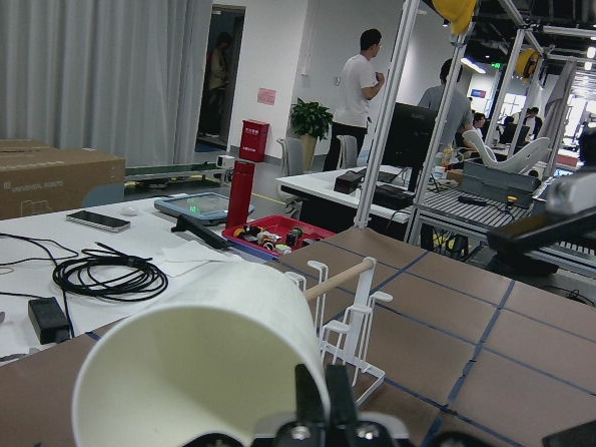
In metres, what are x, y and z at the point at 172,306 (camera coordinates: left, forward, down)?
(0.040, 0.148, 0.026)

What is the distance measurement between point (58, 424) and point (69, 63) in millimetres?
3620

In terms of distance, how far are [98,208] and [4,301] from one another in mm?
604

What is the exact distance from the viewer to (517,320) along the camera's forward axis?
3.302 feet

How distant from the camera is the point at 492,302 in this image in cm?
108.0

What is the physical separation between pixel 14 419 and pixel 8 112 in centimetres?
340.0

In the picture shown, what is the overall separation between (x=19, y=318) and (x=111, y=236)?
44.4cm

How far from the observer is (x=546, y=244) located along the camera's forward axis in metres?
0.197

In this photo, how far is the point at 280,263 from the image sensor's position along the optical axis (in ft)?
3.530

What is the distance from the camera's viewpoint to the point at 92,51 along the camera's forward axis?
3.612m

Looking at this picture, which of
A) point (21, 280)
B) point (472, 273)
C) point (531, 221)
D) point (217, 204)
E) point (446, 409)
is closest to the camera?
point (531, 221)

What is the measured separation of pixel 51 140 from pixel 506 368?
12.106ft

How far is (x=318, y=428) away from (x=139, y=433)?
8.8 centimetres

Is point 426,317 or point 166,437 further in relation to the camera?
point 426,317

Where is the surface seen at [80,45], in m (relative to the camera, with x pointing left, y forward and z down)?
(1.656, 3.525, -1.355)

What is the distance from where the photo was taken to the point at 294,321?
6.22 inches

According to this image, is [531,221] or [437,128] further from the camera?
[437,128]

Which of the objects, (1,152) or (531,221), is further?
(1,152)

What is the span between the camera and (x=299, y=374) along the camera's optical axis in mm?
152

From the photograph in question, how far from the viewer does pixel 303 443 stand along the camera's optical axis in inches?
4.28

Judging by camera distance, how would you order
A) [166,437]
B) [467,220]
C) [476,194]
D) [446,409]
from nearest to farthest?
[166,437] < [446,409] < [467,220] < [476,194]

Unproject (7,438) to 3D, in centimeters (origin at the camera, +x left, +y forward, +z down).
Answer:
(30.6, 48.1, 22.6)

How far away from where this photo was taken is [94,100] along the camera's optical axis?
3.764 metres
